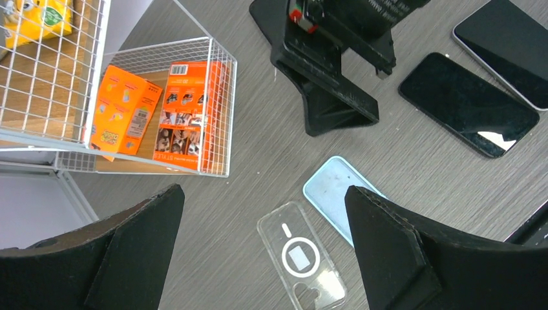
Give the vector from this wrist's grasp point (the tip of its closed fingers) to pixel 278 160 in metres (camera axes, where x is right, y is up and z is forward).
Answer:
(0.010, 0.011, 0.280)

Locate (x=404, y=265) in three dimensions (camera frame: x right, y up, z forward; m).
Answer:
(0.041, -0.035, 0.088)

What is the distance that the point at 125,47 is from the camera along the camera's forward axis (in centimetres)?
57.9

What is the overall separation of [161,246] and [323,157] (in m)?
0.315

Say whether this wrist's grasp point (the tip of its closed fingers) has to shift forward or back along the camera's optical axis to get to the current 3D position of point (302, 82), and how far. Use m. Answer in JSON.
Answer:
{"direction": "forward", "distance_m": 0.050}

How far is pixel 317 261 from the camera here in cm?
38.7

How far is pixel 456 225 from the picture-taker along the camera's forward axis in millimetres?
338

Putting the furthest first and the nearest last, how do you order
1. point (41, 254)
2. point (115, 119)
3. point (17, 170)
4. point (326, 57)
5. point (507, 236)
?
point (17, 170)
point (115, 119)
point (507, 236)
point (326, 57)
point (41, 254)

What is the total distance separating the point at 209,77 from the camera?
418mm

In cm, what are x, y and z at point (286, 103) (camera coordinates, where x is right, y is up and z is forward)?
(2.0, 8.2, 43.6)

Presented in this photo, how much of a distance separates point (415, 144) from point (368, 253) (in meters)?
0.292

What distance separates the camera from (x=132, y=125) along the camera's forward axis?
482mm

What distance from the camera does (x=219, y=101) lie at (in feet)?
1.451

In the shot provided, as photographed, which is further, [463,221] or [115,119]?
[115,119]

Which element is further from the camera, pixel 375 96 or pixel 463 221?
pixel 375 96

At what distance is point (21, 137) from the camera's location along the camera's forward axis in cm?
18.0

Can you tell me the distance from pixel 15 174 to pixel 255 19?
0.587 meters

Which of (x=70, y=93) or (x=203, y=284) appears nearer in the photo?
(x=70, y=93)

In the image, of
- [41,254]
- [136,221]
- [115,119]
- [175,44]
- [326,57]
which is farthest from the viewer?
[115,119]

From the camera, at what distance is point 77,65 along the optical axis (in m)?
0.233

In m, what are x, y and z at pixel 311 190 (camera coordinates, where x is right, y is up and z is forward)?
(0.053, -0.051, 0.403)

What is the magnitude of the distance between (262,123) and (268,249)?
19.3cm

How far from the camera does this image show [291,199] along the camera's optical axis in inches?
16.31

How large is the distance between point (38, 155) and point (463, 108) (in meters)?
0.816

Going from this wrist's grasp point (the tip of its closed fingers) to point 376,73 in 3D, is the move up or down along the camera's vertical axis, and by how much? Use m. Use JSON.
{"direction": "up", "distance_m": 0.084}

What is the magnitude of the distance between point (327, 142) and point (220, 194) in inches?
7.49

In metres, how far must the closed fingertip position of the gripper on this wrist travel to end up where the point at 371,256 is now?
0.060
